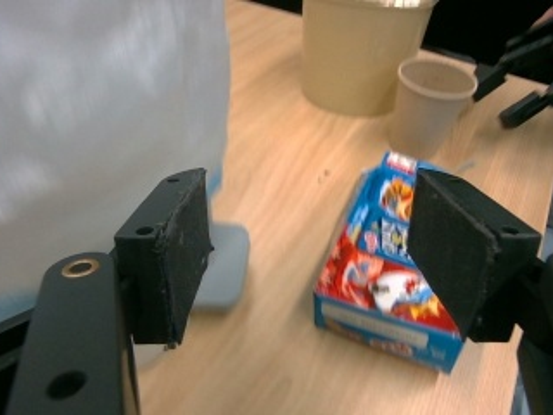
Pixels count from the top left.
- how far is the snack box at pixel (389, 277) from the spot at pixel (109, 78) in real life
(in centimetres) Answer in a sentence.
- The Euclidean distance from the spot at pixel (109, 78) to the snack box at pixel (389, 277) measures 21.0 cm.
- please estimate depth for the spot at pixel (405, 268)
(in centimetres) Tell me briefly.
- The depth of the spot at pixel (405, 268) is 25.8 cm.
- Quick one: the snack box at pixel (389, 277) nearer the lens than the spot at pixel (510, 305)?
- no
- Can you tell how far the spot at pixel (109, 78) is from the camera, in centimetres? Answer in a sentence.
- Seen from the camera, the spot at pixel (109, 78) lies at a depth of 9.6 cm.
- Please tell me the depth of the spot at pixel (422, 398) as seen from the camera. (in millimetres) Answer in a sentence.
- The spot at pixel (422, 398) lies at roughly 233 mm from the camera.
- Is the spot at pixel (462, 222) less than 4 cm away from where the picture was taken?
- no
